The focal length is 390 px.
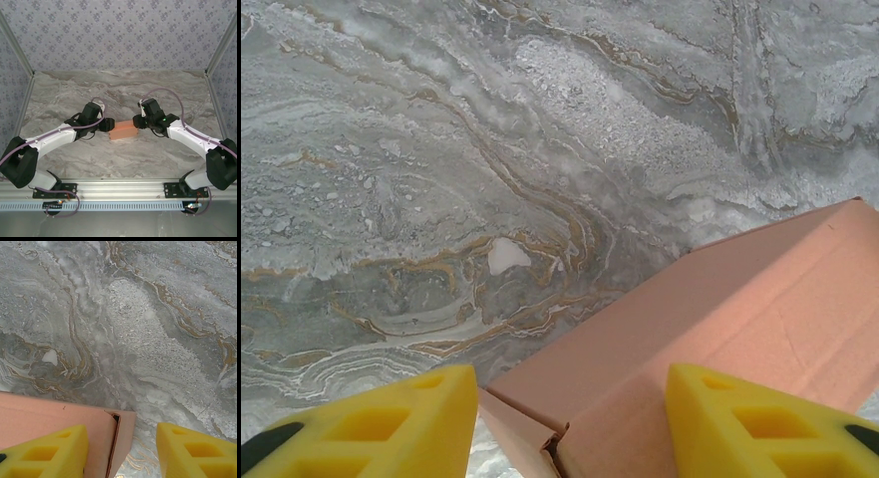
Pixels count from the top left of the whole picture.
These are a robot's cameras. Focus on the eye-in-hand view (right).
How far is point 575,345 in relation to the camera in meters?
0.158

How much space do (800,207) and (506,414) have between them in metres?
0.271

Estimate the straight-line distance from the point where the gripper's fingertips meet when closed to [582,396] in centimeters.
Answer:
0.9

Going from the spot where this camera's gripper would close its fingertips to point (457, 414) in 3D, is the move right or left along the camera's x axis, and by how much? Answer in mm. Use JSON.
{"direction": "left", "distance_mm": 23}

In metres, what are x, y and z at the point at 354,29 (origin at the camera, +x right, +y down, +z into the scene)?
(-0.103, -0.103, 0.190)

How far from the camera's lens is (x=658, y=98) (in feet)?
0.847

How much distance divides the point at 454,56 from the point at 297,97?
78mm

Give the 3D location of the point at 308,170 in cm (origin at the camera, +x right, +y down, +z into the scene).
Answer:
(-11.2, -3.0, 17.0)

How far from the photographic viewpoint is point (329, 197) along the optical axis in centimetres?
17.1

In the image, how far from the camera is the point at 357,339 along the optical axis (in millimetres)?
164

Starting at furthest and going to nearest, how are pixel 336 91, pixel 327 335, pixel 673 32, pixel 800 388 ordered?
pixel 673 32
pixel 336 91
pixel 327 335
pixel 800 388

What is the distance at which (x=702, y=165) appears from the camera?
262mm

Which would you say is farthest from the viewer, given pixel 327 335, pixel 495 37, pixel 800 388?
pixel 495 37

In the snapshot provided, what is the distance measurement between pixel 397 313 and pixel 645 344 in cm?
11.3

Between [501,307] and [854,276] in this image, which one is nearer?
[854,276]

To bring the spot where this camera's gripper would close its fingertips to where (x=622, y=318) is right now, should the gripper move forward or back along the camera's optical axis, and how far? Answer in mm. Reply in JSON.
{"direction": "forward", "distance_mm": 71}

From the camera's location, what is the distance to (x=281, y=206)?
0.163 m

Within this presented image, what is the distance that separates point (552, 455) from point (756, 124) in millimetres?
284

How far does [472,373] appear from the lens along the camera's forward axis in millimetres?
91

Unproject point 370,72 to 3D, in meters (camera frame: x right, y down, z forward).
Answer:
(-0.095, -0.082, 0.189)

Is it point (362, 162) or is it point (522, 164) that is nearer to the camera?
point (362, 162)

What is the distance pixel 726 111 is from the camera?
28.1cm

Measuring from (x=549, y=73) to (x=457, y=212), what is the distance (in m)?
0.102

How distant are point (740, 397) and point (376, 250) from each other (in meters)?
0.157

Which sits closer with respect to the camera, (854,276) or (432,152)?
(854,276)

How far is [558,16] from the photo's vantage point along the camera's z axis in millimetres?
240

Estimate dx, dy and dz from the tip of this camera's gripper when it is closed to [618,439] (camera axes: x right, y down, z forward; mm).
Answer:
(11, 10, -5)
